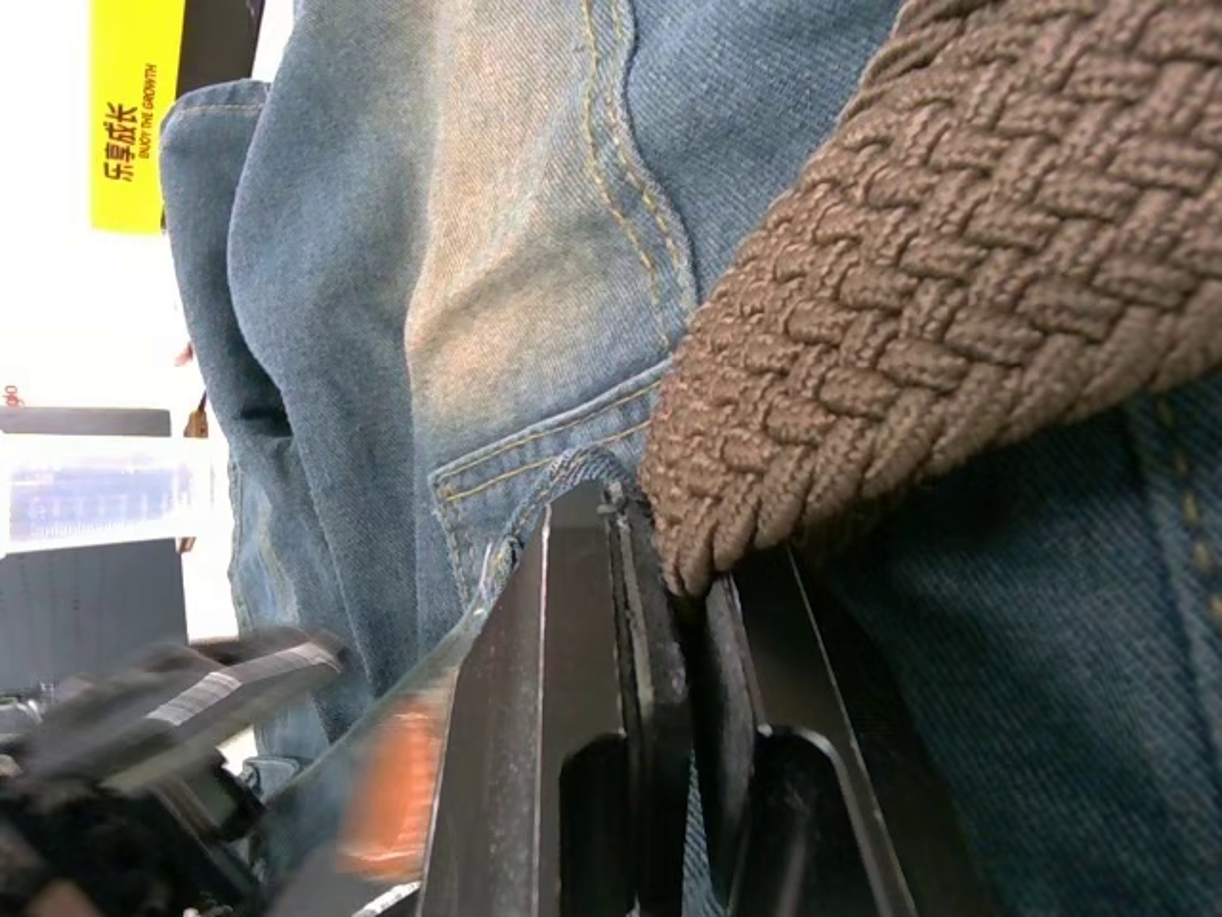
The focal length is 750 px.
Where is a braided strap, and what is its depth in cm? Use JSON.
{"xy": [896, 325], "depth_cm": 6.0}
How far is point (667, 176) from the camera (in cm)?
10.8
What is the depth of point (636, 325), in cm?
11.5
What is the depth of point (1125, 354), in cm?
5.5
